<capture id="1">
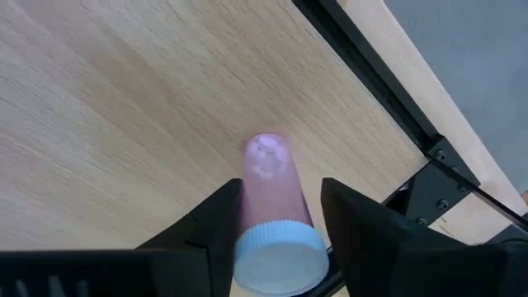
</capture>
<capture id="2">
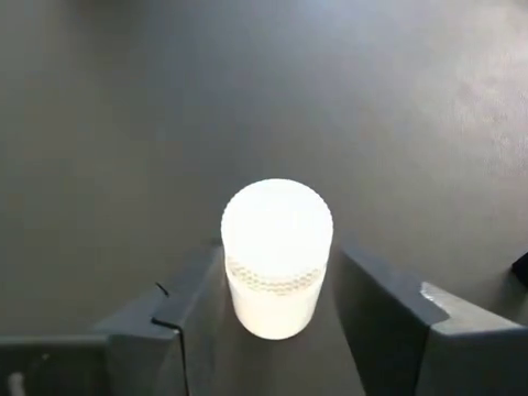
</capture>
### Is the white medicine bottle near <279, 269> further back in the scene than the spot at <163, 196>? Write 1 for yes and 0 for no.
0

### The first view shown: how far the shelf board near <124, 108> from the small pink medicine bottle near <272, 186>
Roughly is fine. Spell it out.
Seven centimetres.

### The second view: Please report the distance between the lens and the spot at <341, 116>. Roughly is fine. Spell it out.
Twenty-two centimetres.

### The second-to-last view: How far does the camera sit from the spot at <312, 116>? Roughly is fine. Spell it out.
Thirteen centimetres.

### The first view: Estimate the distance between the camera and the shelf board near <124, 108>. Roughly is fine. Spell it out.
Eleven centimetres.

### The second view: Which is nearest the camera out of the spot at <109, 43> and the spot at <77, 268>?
The spot at <77, 268>.

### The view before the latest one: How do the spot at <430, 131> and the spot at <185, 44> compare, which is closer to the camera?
The spot at <185, 44>.

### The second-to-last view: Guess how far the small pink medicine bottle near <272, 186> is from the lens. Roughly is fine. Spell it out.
Ten centimetres.

